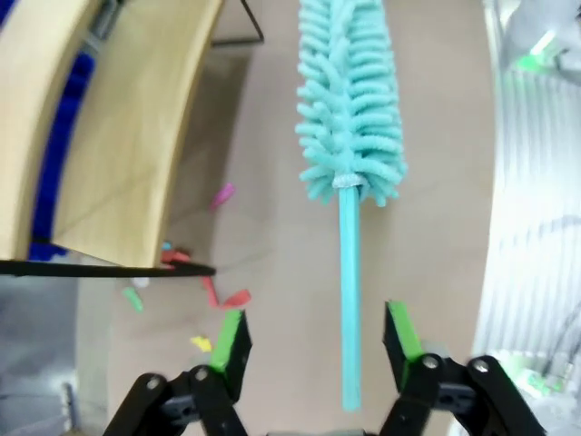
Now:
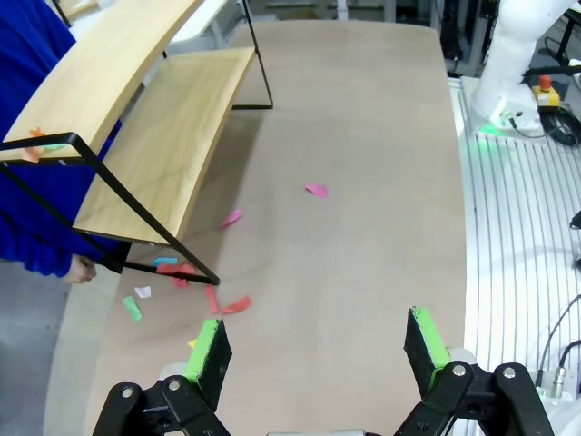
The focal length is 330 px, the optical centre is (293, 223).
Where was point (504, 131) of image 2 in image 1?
[545, 68]
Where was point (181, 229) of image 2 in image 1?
[156, 250]
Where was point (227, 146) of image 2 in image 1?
[212, 99]
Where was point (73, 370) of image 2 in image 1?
[98, 306]
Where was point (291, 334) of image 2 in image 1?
[294, 330]
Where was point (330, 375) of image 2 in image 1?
[334, 373]
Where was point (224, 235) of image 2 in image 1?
[216, 215]
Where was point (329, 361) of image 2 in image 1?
[334, 360]
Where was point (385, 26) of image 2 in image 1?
out of view
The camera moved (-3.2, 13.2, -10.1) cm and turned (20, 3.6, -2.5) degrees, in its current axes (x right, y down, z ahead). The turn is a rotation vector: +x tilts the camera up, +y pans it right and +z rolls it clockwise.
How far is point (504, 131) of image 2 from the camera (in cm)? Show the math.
Match in image 1: (545, 68)
Lens distortion: too large to triangulate
Estimated depth ~ 75.1 cm
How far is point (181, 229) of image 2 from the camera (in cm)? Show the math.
Match in image 1: (156, 250)
Lens distortion: too large to triangulate
Estimated depth ~ 39.9 cm
